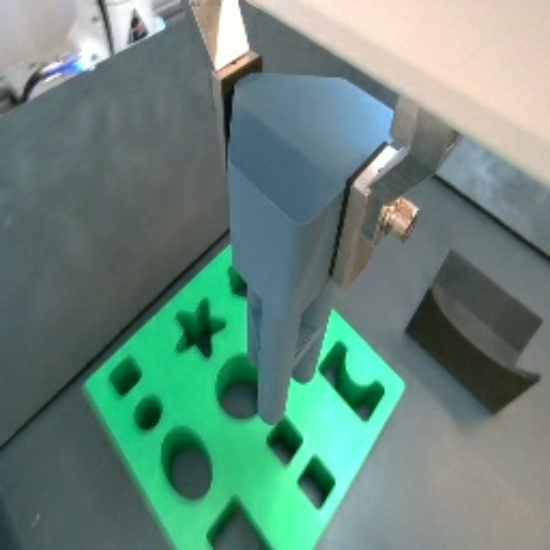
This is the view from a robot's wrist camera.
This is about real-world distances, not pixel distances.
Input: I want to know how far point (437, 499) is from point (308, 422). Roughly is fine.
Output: 15cm
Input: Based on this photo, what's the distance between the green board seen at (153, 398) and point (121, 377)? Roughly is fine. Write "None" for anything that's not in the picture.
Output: 5cm
